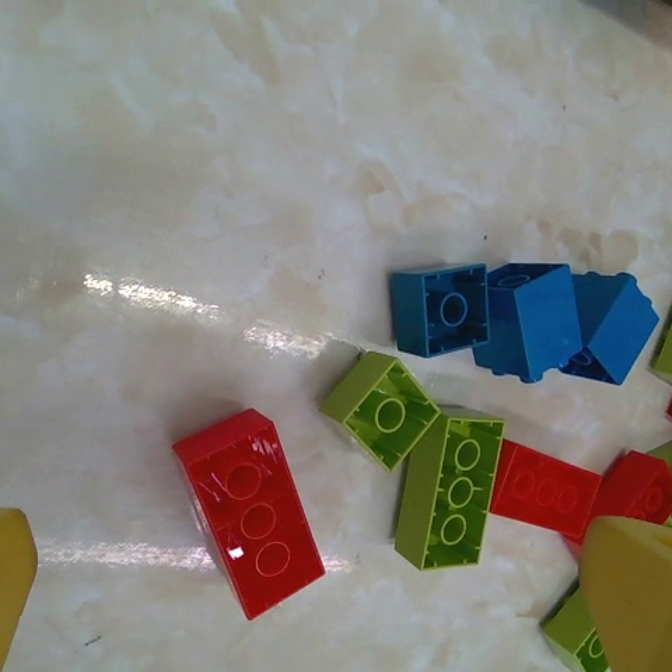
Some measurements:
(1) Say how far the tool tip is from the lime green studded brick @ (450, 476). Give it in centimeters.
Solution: ~14.6 cm
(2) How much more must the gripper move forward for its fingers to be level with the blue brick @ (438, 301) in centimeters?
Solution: ~12.5 cm
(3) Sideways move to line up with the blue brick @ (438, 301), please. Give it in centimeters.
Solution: right by 5.0 cm
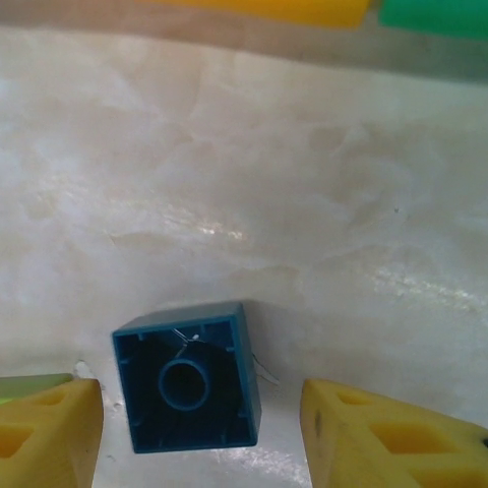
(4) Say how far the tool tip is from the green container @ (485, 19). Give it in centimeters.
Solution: ~9.4 cm
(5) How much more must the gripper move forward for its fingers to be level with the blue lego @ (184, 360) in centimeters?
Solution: ~0.5 cm
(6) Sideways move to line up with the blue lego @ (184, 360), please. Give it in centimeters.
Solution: left by 0.4 cm
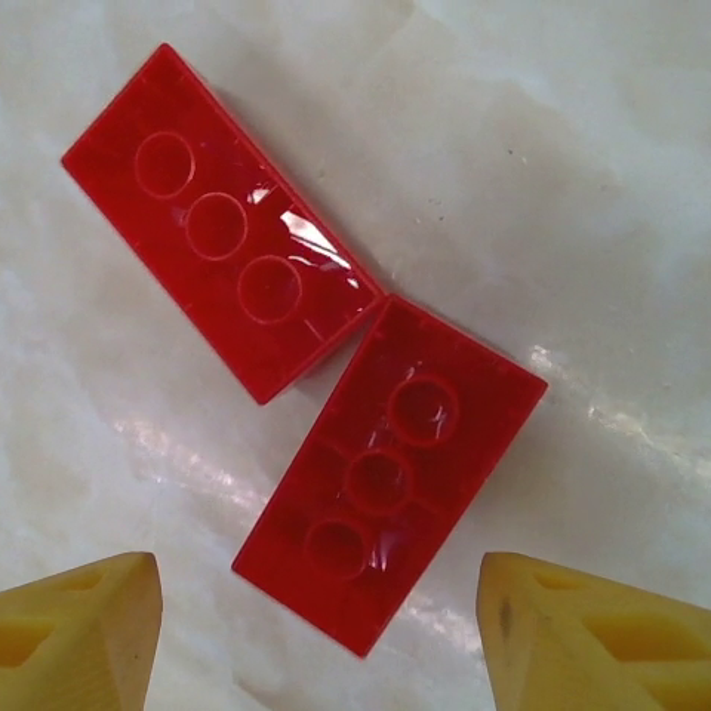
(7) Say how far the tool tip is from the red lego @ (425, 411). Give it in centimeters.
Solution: ~3.6 cm
